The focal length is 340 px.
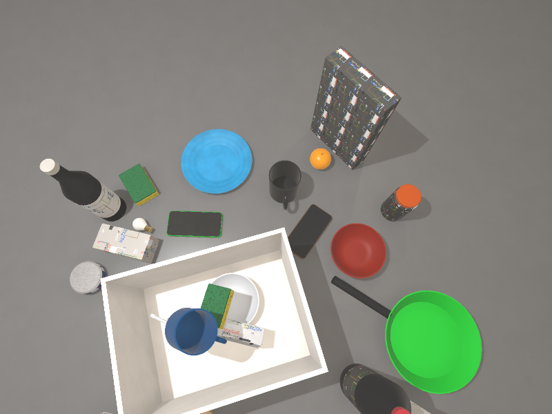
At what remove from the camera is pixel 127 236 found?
0.88m

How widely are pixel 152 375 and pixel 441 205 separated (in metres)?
0.91

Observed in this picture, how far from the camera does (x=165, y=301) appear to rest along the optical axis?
2.943 ft

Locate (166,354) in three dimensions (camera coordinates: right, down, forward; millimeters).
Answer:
(-279, 376, 858)

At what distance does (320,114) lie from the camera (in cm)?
95.2

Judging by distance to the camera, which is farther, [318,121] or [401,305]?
[318,121]

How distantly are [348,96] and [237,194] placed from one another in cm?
41.6

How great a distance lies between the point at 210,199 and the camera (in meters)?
0.99

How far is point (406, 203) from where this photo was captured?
849mm

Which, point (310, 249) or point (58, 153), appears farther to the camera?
point (58, 153)

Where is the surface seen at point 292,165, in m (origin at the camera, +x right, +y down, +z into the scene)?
(0.044, -0.114, 0.921)

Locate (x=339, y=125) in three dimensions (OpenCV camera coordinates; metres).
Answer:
(0.173, -0.220, 0.911)

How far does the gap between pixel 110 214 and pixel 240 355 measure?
512mm

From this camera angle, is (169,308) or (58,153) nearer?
(169,308)

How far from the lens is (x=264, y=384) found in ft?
2.18

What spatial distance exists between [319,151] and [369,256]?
331 millimetres

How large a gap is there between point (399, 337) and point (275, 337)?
0.32 metres

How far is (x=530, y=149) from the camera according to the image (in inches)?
41.41

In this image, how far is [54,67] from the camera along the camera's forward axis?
1.12 meters

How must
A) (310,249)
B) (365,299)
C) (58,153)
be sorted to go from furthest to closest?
(58,153)
(310,249)
(365,299)

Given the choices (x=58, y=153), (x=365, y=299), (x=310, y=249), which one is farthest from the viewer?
(x=58, y=153)

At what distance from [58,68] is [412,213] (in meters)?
1.23

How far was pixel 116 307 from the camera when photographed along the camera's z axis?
0.72 m
